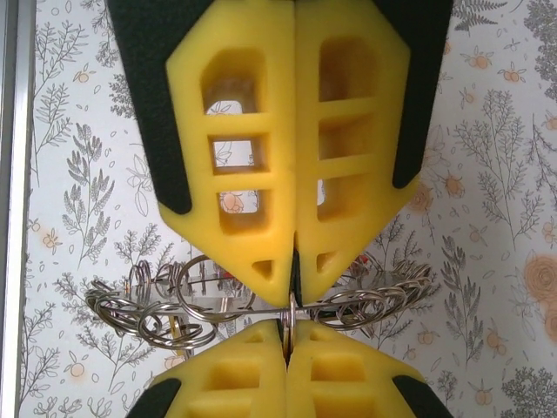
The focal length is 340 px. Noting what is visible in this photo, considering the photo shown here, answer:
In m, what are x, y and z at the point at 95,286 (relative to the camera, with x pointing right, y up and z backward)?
(-0.136, -0.056, -0.246)

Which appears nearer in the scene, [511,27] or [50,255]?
[50,255]

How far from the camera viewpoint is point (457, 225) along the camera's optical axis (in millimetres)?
301

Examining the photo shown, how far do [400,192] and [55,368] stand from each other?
277 millimetres

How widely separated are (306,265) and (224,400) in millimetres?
30

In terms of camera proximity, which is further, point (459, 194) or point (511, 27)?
point (511, 27)

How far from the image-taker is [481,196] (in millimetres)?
309

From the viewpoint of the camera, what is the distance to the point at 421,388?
59 millimetres

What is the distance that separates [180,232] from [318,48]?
4.0cm

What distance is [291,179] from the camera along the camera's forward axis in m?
0.062

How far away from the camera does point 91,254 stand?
253 mm

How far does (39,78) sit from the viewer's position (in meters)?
0.267

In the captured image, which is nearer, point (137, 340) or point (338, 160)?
point (338, 160)

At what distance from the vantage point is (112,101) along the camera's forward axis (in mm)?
273

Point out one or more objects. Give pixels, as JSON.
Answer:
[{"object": "thin keyring", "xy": [291, 329]}]

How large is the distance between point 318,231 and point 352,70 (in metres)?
0.031

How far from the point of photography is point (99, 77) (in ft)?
0.900

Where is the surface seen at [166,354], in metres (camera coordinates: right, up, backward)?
(-0.085, -0.108, -0.250)
